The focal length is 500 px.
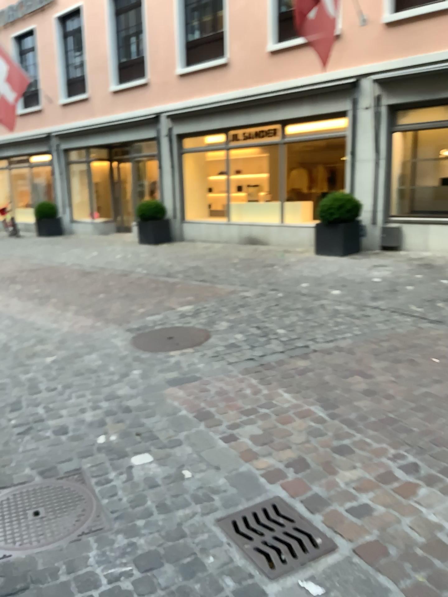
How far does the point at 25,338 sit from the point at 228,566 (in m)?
3.55

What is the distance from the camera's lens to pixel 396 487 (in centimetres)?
212

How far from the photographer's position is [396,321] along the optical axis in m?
4.57

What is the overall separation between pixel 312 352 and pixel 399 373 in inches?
28.4

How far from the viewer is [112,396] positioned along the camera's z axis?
3.23m

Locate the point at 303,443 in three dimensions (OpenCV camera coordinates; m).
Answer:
(0.41, 0.76, 2.54)

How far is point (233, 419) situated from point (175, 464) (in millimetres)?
525

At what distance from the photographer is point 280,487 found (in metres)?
2.19

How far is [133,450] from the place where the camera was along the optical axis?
8.33 ft

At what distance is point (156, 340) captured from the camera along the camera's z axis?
4.43 m

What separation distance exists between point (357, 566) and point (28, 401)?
2256 mm

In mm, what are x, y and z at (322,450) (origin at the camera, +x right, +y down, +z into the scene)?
(485, 775, 2457)

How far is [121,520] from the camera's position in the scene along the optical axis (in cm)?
200

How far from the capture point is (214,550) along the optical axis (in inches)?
71.3

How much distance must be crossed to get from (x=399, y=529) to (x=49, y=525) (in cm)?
135

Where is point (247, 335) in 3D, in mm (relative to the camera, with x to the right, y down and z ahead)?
(214, 387, 4426)

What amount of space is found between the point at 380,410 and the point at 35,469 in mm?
1846

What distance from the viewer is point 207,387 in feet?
10.9
